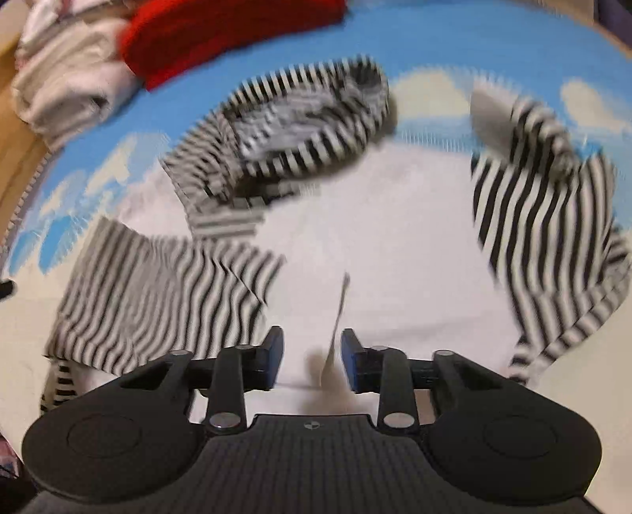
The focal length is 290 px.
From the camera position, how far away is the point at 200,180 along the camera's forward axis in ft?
1.09

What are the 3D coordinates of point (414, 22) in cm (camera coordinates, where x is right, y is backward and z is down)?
(22.2, -45.5, -53.5)

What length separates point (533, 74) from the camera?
30.5 centimetres

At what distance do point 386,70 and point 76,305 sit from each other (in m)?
0.54

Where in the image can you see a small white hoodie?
(387,237)

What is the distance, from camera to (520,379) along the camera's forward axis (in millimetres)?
168

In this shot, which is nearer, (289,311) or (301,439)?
(301,439)

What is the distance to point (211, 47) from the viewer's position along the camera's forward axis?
0.55m

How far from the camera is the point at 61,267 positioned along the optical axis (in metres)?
0.39

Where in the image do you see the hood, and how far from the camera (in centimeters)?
[308,115], 28.5 centimeters

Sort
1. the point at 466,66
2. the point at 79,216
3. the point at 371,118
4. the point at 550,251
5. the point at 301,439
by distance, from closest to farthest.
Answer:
the point at 301,439, the point at 550,251, the point at 371,118, the point at 466,66, the point at 79,216

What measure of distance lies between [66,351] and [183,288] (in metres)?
0.18

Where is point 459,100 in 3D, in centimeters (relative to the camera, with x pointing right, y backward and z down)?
(19.1, -30.9, -21.7)

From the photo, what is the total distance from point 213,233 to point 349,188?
15.2 cm

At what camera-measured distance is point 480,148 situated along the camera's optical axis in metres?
0.27

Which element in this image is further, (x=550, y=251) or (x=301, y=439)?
(x=550, y=251)

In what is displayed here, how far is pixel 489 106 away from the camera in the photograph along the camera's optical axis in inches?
8.53

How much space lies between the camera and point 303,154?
28.1 centimetres

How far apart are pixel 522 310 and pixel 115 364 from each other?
1.284ft
